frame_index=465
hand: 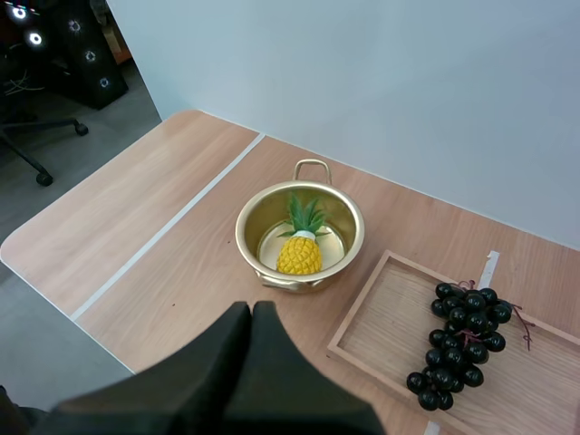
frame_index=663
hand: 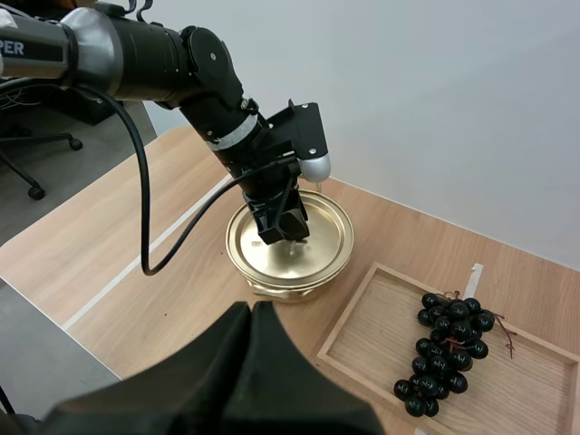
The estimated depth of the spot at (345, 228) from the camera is nineteen inches.
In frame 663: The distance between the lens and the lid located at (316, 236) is nineteen inches.
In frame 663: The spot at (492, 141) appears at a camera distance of seventeen inches.
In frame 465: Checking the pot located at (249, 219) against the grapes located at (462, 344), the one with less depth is the grapes.
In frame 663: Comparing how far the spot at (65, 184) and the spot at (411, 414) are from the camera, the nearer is the spot at (411, 414).
